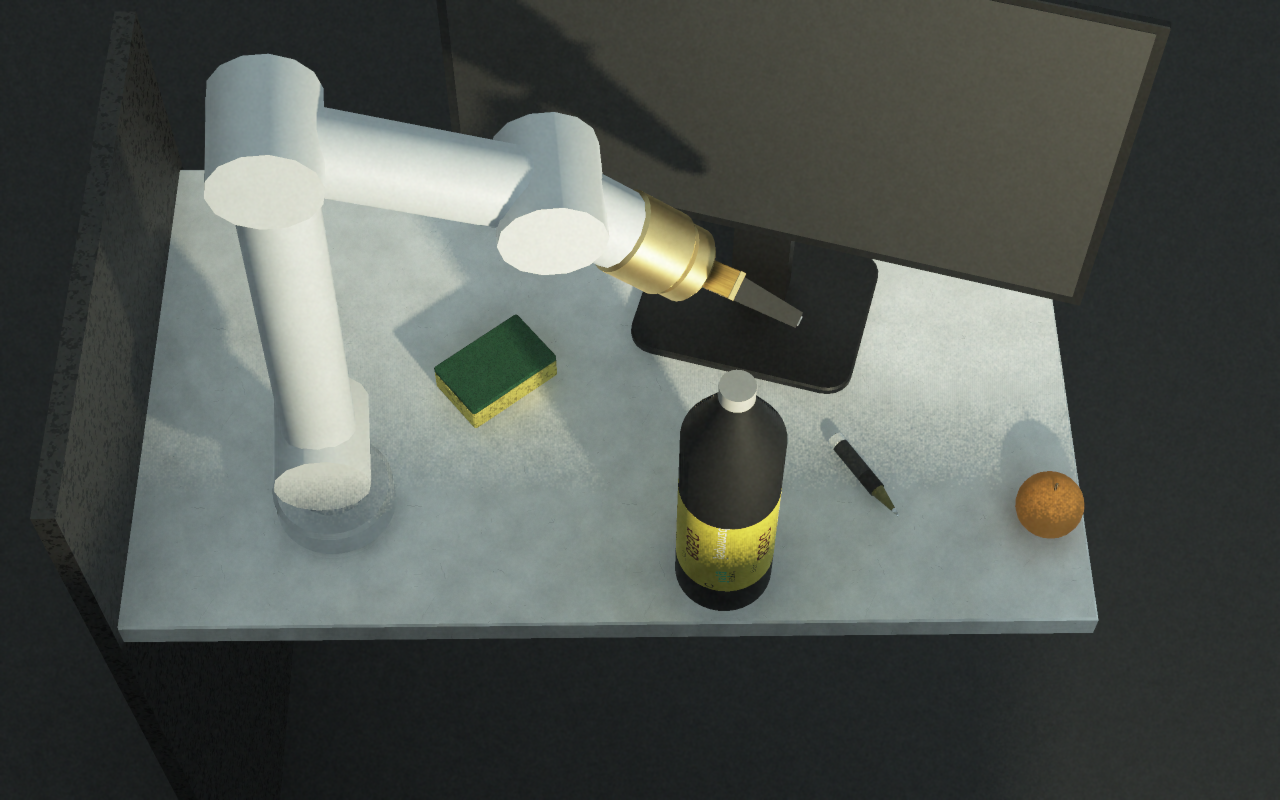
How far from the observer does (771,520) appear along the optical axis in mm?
1724

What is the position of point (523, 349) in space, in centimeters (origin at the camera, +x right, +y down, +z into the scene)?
(-11.1, -4.8, 194.2)

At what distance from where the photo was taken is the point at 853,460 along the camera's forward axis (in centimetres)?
189.8

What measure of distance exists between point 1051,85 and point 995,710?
1302 mm

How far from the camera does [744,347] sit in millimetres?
1970

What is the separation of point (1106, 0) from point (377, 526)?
6.647 feet

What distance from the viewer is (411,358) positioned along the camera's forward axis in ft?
6.479

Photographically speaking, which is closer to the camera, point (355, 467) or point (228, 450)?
point (355, 467)

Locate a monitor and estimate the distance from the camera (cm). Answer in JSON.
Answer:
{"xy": [829, 144], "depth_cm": 176.8}

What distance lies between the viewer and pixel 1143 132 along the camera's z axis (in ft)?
10.713

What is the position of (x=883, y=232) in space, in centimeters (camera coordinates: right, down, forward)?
(22.2, -15.2, 185.0)

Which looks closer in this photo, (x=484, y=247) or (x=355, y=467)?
(x=355, y=467)

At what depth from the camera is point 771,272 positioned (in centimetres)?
196.6

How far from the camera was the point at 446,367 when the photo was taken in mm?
1931

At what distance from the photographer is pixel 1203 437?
2964 mm

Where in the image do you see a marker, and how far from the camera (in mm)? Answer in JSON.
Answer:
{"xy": [860, 470], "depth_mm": 1893}

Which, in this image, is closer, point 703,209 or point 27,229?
point 703,209

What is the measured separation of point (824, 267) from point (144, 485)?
691 mm

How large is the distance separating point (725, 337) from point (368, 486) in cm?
40.1
